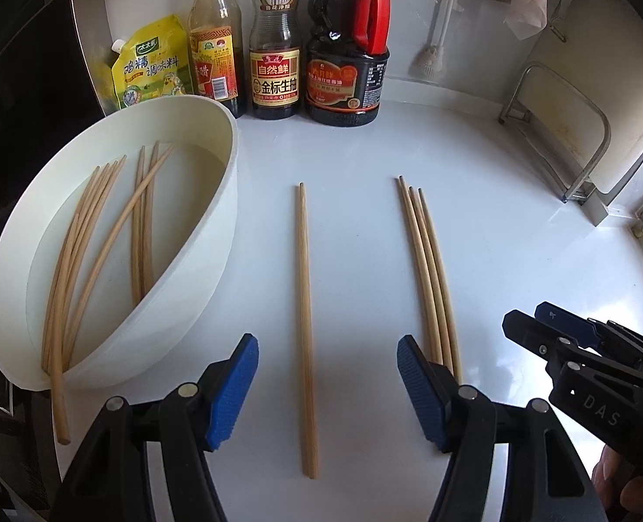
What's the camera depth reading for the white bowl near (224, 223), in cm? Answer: 14.9 centimeters
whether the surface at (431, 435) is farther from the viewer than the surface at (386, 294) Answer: nope
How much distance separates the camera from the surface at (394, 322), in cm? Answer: 18.4 centimeters
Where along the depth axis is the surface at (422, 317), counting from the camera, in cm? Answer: 18.7 centimeters
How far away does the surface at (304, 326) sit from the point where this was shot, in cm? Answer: 17.9 centimeters
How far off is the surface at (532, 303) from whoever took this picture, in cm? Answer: 19.6 centimeters
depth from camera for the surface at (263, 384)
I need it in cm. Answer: 15.7 centimeters
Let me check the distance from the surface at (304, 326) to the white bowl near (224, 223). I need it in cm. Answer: 8.6 centimeters
